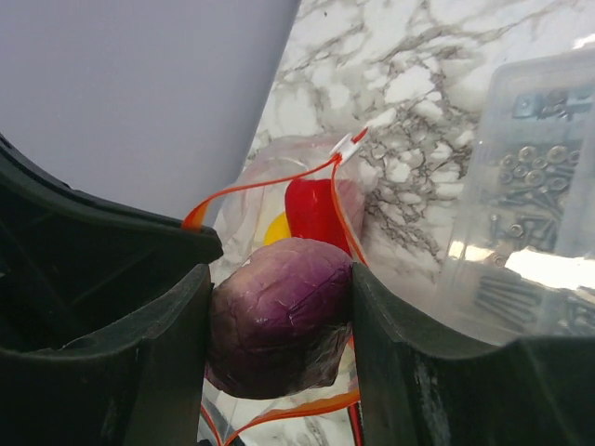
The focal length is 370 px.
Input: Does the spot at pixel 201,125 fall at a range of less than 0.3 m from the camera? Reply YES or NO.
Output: NO.
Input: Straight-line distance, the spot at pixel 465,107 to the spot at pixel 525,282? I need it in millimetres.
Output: That's roughly 167 mm.
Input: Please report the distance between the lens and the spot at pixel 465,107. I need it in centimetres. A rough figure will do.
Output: It's about 33 cm away.
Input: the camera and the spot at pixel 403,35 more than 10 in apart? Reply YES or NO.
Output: YES.
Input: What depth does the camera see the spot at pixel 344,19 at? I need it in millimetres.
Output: Somewhere near 490 mm.
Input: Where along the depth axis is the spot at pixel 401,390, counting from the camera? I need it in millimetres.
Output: It's about 74 mm away.
